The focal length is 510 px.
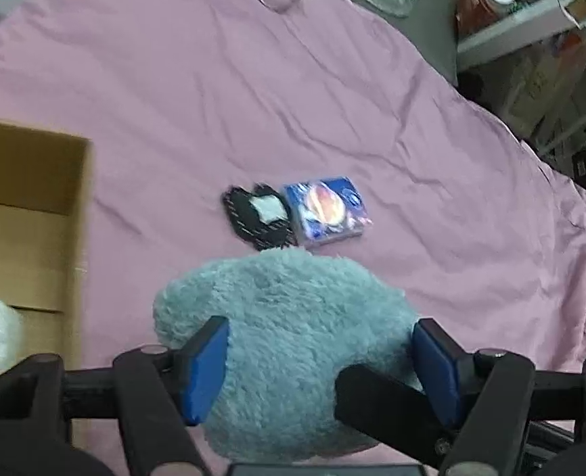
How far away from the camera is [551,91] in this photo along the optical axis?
0.922m

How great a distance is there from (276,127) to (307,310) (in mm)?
341

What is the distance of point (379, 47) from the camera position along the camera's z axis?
60.5cm

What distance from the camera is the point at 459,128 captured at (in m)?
0.608

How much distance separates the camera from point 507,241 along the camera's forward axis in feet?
1.811

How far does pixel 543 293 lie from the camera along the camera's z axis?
0.557m

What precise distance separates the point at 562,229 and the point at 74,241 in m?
0.618

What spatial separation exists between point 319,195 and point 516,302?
0.258 meters

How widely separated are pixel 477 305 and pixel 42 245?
0.395 meters

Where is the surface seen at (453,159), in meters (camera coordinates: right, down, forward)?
(0.191, -0.093, 0.575)

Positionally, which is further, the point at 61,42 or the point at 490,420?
the point at 61,42

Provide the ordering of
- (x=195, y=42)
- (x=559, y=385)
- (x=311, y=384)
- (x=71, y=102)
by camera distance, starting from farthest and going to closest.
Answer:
1. (x=195, y=42)
2. (x=71, y=102)
3. (x=311, y=384)
4. (x=559, y=385)

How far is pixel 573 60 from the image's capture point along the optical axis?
2.854ft

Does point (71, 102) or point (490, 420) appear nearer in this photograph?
point (490, 420)

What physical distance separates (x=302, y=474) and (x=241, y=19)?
52.0cm

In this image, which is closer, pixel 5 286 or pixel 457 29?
pixel 5 286

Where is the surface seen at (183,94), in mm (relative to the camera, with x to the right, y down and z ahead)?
(-99, -127, 432)

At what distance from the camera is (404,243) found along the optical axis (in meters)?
0.478

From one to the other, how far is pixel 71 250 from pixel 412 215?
1.122 feet

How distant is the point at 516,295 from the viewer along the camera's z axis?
1.690 feet

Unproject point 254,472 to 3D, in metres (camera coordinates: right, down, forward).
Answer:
(-0.006, 0.032, 0.063)

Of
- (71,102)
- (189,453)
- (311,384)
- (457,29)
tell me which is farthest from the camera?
(457,29)

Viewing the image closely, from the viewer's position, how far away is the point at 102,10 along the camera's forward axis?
0.426 metres
